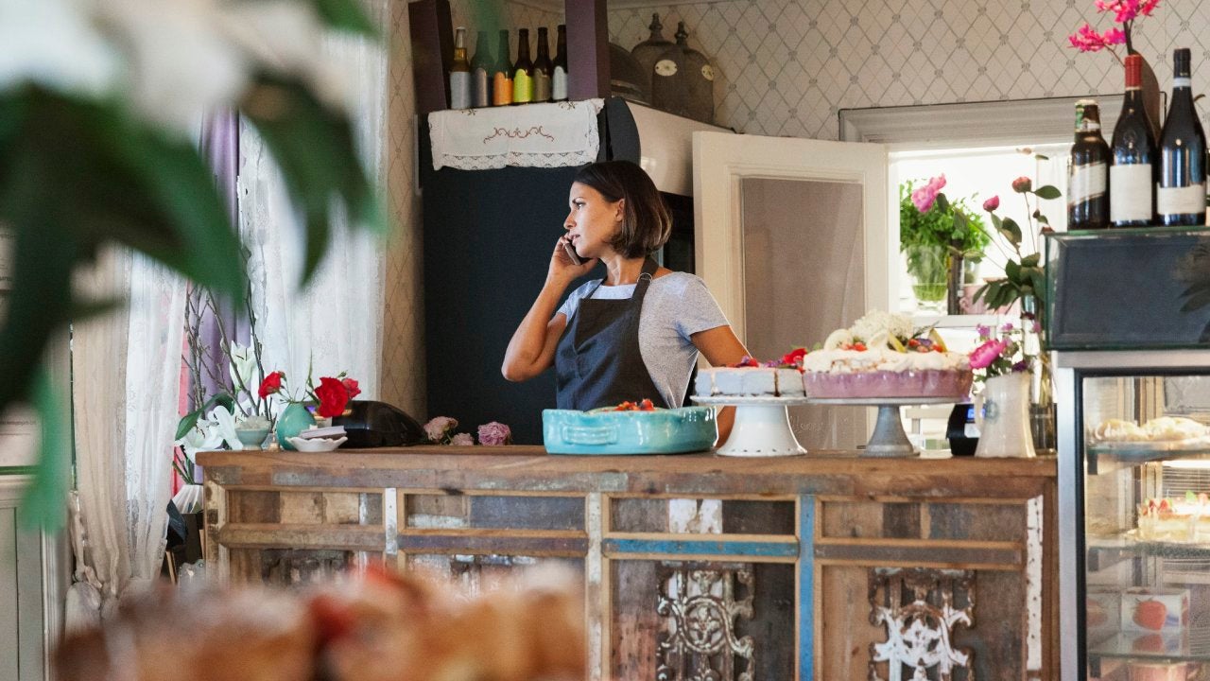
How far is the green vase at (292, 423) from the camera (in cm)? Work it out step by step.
Opposite edges: (308, 406), (277, 442)
Actual size ≈ 11.1 cm
Size in pixels = √((308 - 277)² + (442 - 406)²) = 48 px
Focal length ≈ 1270 px
Distance = focal length · actual size / size in pixels = 1270 · 11.1 / 48 = 293.7 cm
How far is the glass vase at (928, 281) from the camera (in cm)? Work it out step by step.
Opposite edges: (925, 245), (926, 309)
Actual size ≈ 27.6 cm
Size in pixels = √((926 - 925)² + (309 - 245)²) = 64 px
Distance = focal length · actual size / size in pixels = 1270 · 27.6 / 64 = 547.7 cm
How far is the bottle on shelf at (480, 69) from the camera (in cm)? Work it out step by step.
Opposite edges: (482, 30), (482, 107)
Actual size ≈ 26.6 cm
Size in pixels = 107 - 30 = 77 px
Distance = focal length · actual size / size in pixels = 1270 · 26.6 / 77 = 438.7 cm
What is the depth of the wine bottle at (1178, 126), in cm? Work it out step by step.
Opposite edges: (1182, 48), (1181, 225)
Actual size ≈ 33.9 cm
Size in pixels = √((1182 - 1181)² + (225 - 48)²) = 177 px
Distance = focal length · actual size / size in pixels = 1270 · 33.9 / 177 = 243.2 cm
